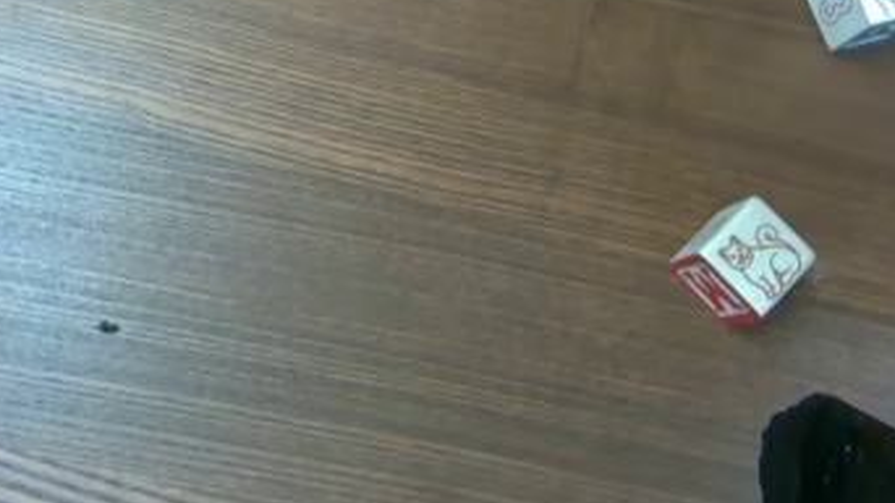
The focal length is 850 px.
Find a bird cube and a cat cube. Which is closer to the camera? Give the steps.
Bird cube: at (739, 265), depth ≈ 28.5 cm
Cat cube: at (875, 3), depth ≈ 31.6 cm
Compare the depths: 28.5 < 31.6
Closer to the camera: bird cube
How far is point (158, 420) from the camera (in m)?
0.292
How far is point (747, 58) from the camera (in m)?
0.339
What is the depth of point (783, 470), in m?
0.097
